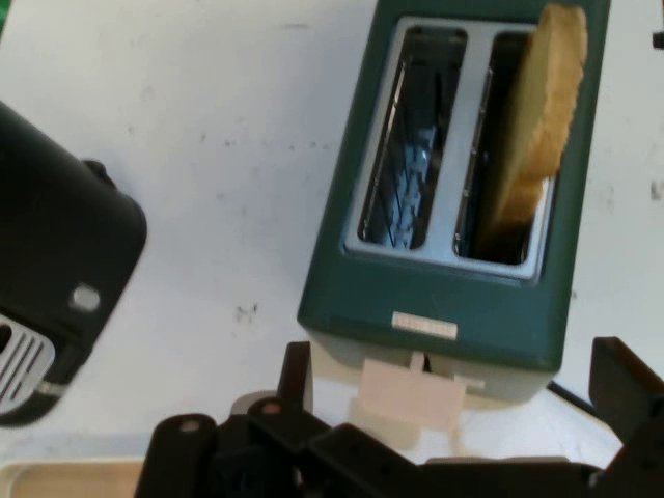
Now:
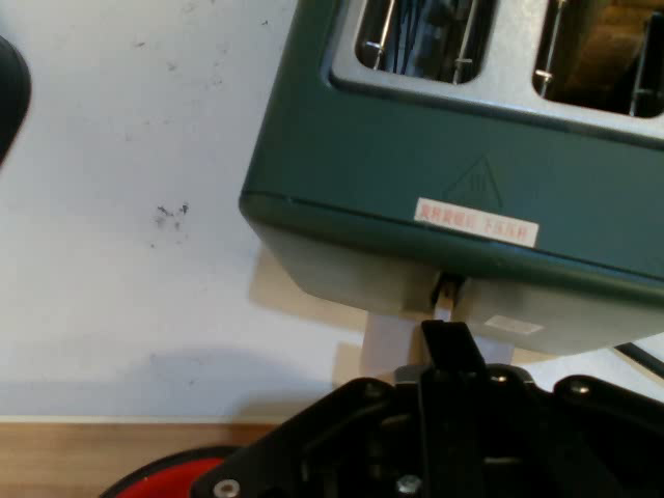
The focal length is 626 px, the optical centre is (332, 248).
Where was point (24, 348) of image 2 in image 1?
[148, 412]
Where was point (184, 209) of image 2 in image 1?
[254, 308]
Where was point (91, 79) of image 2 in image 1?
[189, 221]
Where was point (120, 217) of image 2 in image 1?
[212, 317]
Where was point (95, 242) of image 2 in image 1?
[195, 335]
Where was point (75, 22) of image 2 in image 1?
[176, 182]
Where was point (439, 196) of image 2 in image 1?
[404, 310]
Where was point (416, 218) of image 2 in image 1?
[393, 323]
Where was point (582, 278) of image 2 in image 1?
[483, 353]
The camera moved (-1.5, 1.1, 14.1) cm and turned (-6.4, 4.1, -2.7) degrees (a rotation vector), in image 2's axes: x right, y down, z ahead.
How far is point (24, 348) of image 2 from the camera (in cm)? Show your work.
Match in image 1: (148, 412)
Lens distortion: small
Without the rotation = (148, 412) rotated by (6.4, -4.1, 2.7) degrees = (97, 332)
Disparity in x = 97 - 24 = 73 px
Pixels from centre = 97 - 332 = -235 px
Depth = (focal length × move right - pixels from centre × move ahead) / disparity = (626 × (-1.5) - (-235) × 14.1) / 73 = (-939 - (-3313.5)) / 73 = 2374.5 / 73 = 32.5 cm
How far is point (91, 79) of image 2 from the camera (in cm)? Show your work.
Match in image 1: (189, 221)
Lens distortion: small
Without the rotation = (189, 221) rotated by (6.4, -4.1, 2.7) degrees = (142, 141)
Disparity in y = 141 - 79 = 62 px
Pixels from centre = 141 - 248 = -107 px
Depth = (focal length × move down - pixels from centre × move ahead) / disparity = (626 × 1.1 - (-107) × 14.1) / 62 = (688.6 - (-1508.7)) / 62 = 2197.3 / 62 = 35.4 cm
